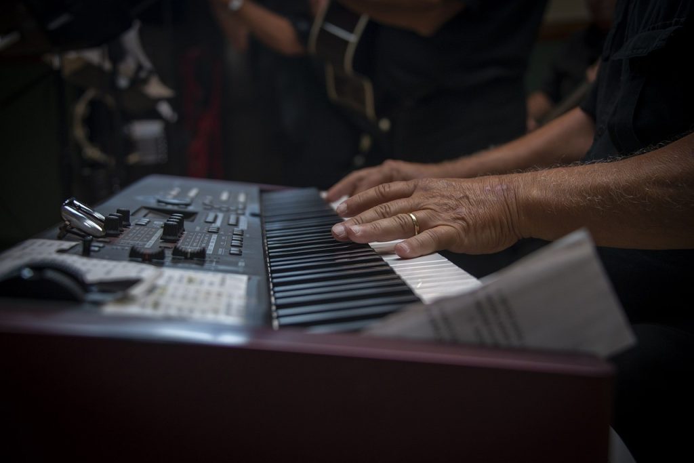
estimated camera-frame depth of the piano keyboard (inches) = 26.2
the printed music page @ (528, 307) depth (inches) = 19.4
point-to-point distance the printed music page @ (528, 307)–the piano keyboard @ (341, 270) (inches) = 8.4
